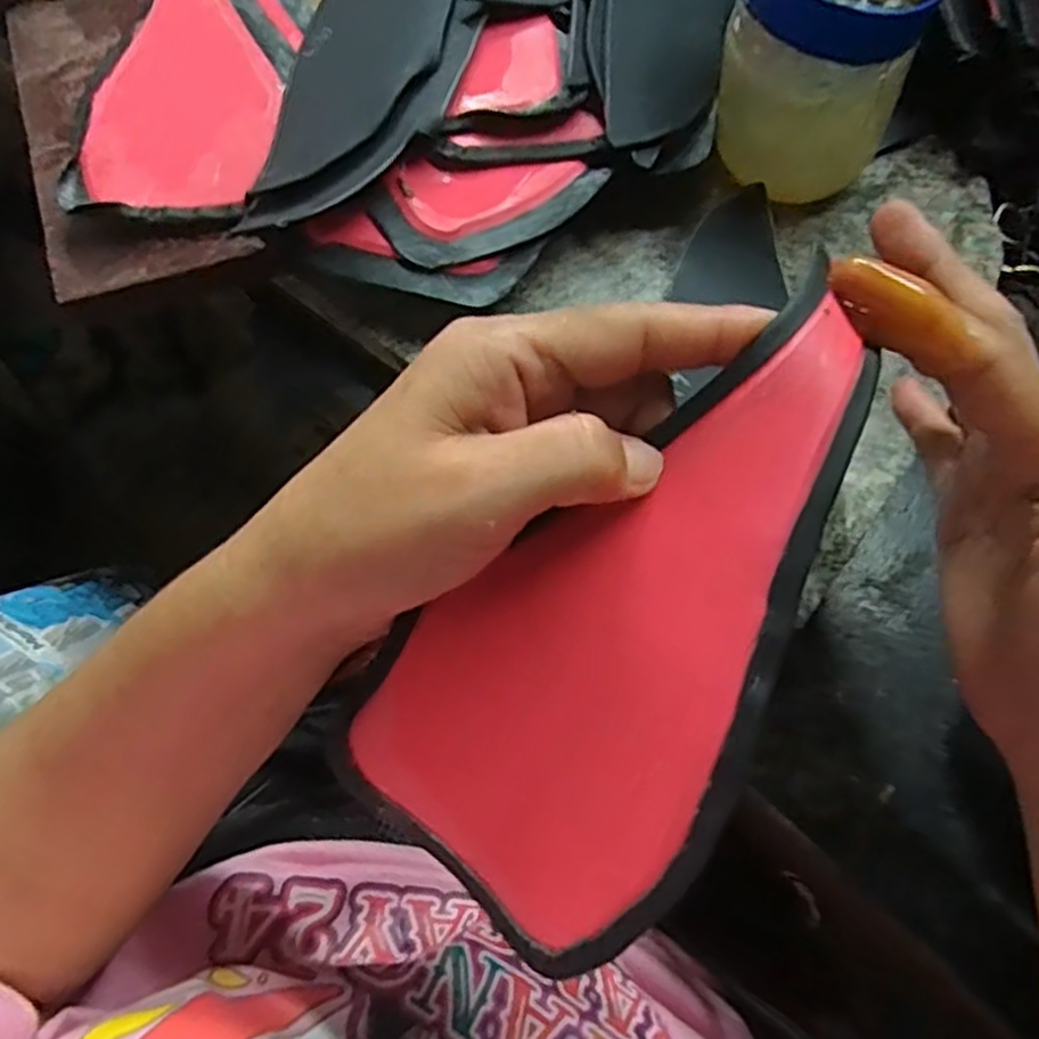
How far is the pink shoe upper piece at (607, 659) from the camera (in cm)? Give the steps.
Edge pixels: (349, 784), (860, 338)
True span ≈ 17.3 cm
Apparent span = √((860 - 349)² + (784 - 338)²) = 678 px
Focal length ≈ 770 px
Distance from the camera = focal length × true span / apparent span = 770 × 17.3 / 678 = 19.6 cm
